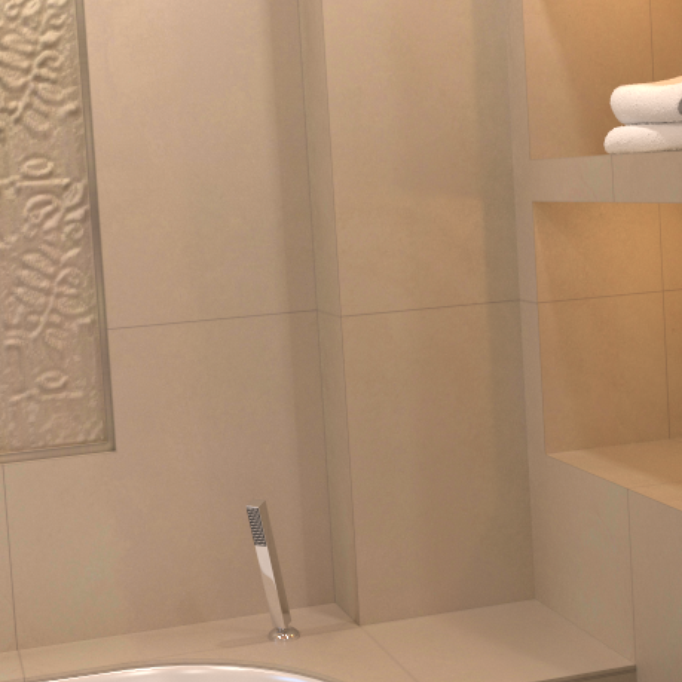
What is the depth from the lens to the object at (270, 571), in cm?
247.3
